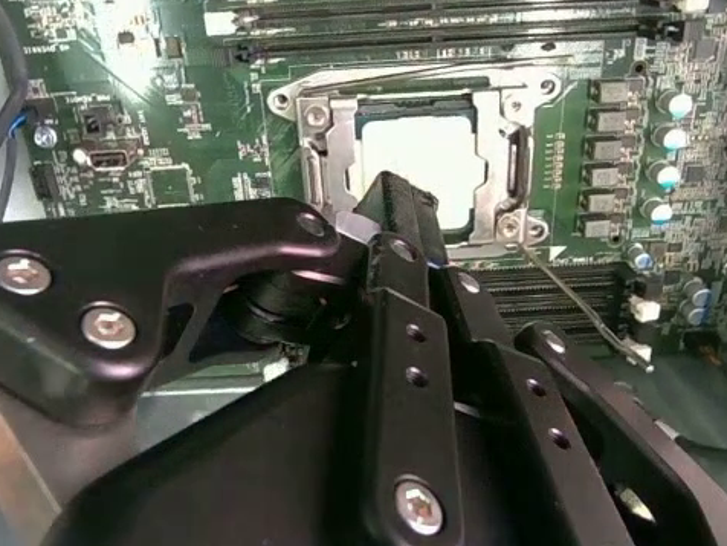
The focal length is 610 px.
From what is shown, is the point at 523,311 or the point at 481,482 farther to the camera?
the point at 523,311

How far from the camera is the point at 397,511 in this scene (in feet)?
0.205

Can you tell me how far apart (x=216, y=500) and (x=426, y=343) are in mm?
41

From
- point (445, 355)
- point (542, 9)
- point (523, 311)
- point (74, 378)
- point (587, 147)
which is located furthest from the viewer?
point (523, 311)

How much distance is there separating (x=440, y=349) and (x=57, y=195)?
19.3cm

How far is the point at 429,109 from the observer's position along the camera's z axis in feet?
0.701

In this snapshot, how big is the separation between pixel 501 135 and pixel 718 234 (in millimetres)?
103

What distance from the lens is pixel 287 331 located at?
11.1 cm

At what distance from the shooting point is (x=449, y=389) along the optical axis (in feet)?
0.281

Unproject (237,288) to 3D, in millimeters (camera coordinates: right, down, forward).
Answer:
(-22, 3, 108)

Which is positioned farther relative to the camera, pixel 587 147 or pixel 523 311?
pixel 523 311

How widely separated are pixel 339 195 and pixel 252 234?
12.7 centimetres

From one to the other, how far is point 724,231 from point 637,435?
17.7 cm

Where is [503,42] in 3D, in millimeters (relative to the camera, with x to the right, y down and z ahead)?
(48, -80, 205)

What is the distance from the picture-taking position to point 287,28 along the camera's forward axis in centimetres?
20.1

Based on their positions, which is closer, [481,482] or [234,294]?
[481,482]

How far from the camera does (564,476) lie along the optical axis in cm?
7.8

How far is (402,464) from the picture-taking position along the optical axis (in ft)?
0.224

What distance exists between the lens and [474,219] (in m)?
0.230

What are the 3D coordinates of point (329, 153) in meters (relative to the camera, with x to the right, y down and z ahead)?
(-0.012, -0.043, 0.217)

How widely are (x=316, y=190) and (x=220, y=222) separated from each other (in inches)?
5.08

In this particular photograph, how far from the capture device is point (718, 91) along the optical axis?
0.216 m

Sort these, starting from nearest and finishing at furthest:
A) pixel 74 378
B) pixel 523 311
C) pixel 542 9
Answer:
pixel 74 378 → pixel 542 9 → pixel 523 311
